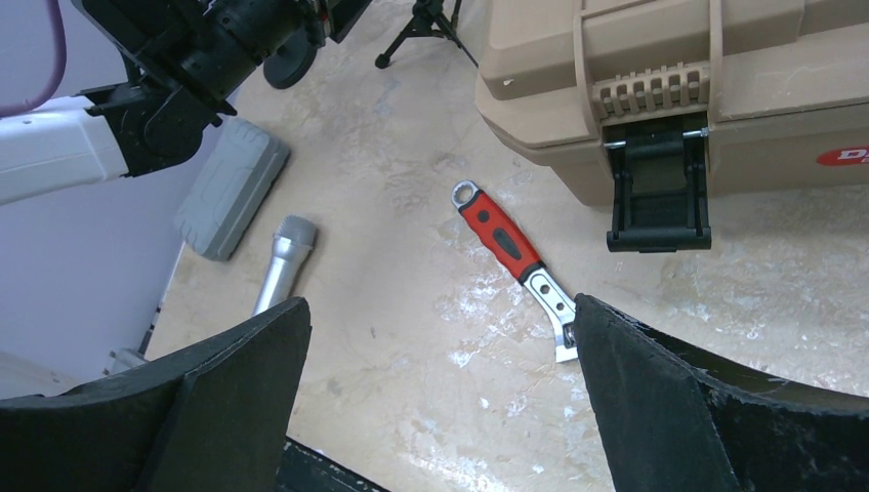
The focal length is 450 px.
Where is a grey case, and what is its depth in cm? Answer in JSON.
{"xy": [245, 163], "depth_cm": 62.4}
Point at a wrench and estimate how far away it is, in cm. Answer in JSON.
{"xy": [490, 222], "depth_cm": 43.7}
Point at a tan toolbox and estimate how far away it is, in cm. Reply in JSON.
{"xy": [614, 74], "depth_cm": 21.6}
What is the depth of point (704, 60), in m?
0.20
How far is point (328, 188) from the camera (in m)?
0.59
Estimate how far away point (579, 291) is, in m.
0.39
